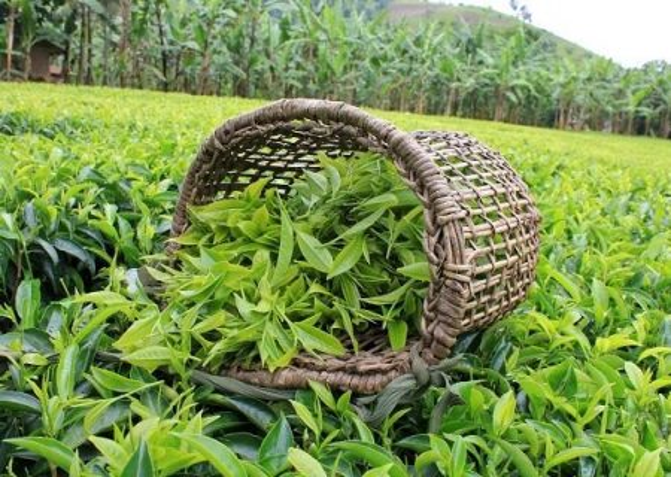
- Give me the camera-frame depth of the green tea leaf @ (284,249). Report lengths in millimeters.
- 1446 millimeters
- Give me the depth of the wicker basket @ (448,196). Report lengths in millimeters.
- 1309 millimeters
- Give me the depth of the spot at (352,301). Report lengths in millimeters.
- 1431 millimeters
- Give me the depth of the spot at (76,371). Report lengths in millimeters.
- 1318 millimeters
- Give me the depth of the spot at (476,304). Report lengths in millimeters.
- 1319 millimeters
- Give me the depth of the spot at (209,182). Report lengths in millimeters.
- 1619 millimeters
